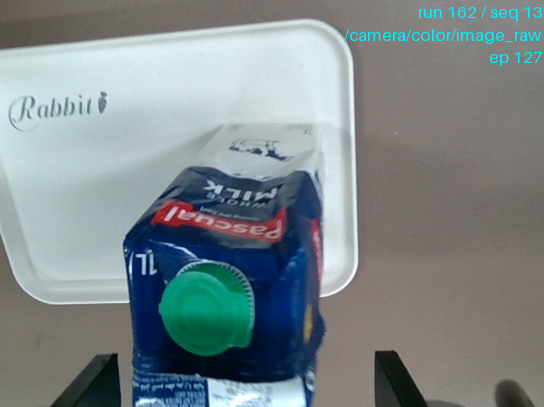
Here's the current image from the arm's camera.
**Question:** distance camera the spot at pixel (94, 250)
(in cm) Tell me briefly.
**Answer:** Maybe 38.1 centimeters.

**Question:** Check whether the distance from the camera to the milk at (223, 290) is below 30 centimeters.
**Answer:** Yes

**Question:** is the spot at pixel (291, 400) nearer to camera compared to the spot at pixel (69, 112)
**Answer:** Yes

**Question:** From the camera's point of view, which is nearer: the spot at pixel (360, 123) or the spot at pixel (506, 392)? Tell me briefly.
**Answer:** Closer: the spot at pixel (506, 392)

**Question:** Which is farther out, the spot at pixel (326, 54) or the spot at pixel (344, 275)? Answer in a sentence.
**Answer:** I think the spot at pixel (344, 275).

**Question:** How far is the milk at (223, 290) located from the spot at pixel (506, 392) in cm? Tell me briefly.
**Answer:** Close to 9.0 centimeters.

